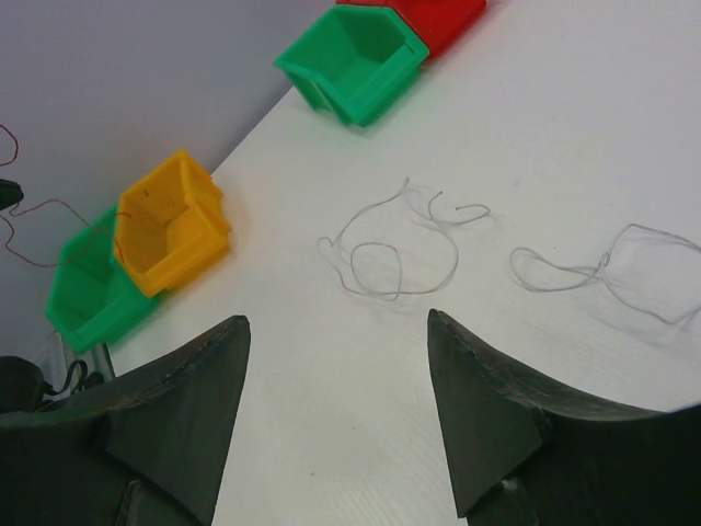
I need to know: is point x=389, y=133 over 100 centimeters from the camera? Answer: No
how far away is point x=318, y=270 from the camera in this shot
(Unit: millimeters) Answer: 425 millimeters
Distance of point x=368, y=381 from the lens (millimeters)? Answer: 325 millimeters
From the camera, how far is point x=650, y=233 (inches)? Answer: 10.9 inches
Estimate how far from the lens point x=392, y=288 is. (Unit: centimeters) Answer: 36.3 centimeters
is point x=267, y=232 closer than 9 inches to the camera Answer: No
